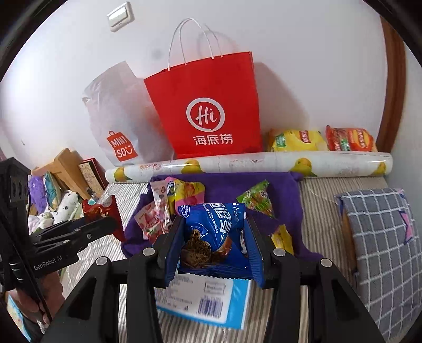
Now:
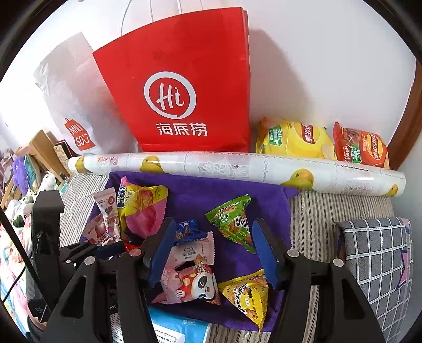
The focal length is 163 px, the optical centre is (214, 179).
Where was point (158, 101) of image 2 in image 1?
[197, 119]
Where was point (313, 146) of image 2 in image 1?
[309, 144]
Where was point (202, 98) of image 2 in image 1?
[229, 116]
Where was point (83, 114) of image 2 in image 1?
[131, 128]
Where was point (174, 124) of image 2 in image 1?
[208, 136]
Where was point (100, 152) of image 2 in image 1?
[141, 162]
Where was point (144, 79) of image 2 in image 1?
[187, 103]
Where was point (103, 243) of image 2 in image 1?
[150, 228]
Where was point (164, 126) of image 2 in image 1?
[199, 138]
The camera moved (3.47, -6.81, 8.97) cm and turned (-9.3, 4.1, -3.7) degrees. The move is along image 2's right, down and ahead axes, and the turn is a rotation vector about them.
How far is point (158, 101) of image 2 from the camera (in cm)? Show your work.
In image 1: (197, 119)
Lens distortion: too large to triangulate
Estimated depth ~ 21.9 cm
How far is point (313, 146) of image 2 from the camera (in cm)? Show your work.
In image 1: (309, 144)
Lens distortion: too large to triangulate
Estimated depth ~ 26.8 cm
